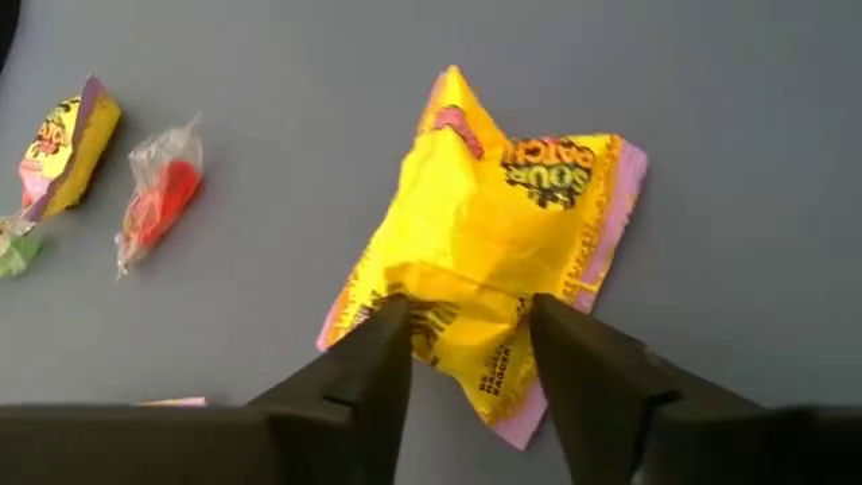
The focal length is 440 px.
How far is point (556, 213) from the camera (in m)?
0.098
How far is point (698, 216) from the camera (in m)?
0.102
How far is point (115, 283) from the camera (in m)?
0.197
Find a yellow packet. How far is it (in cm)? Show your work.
Pixel: (68, 147)
Endpoints: (31, 220), (100, 82)
Span in the image = √((100 − 31)² + (220 − 82)²) = 154 px
Actual span ≈ 7.8 cm
Distance = focal length × actual span / span in the image = 440 × 7.8 / 154 = 22.3 cm
